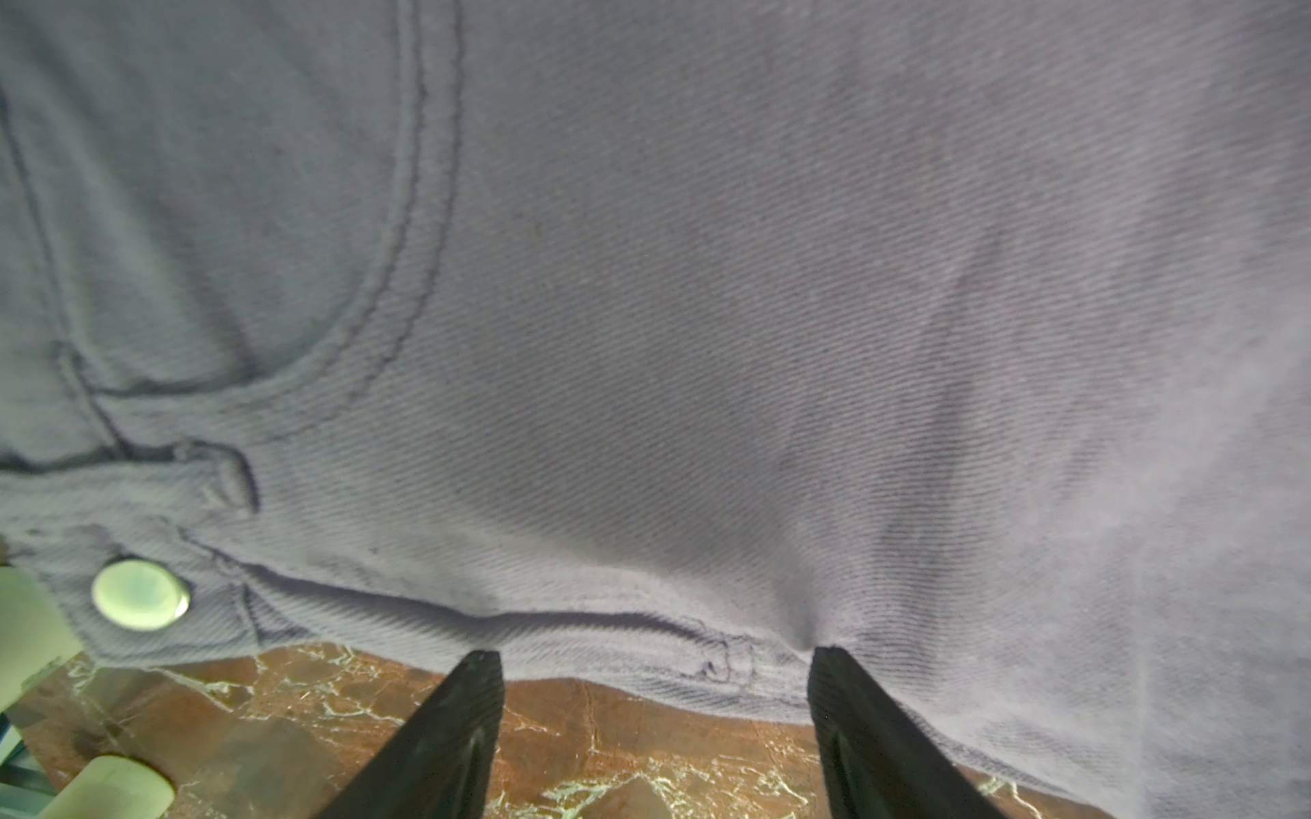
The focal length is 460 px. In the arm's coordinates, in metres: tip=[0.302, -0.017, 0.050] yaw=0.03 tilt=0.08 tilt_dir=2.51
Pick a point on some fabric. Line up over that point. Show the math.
Fabric: pixel (649, 345)
Where the gripper would land: (660, 571)
Error right in the image ≈ -0.002 m
Error up in the image ≈ 0.055 m
Image right, in the arm's axes = (cos(yaw), sin(yaw)) = (cos(0.03), sin(0.03)) = (1.000, 0.030)
Image up, in the arm's axes = (-sin(yaw), cos(yaw)) = (-0.030, 1.000)
Move = error right · image right + error up · image up = -0.002 · (1.000, 0.030) + 0.055 · (-0.030, 1.000) = (-0.004, 0.055) m
Target = tip + move = (0.302, -0.017) + (-0.004, 0.055) = (0.298, 0.038) m
Length of the move = √((-0.004)² + 0.055²) = 0.055 m
Lined up before the move (within 0.02 m)? 0.055 ≥ 0.02, so no
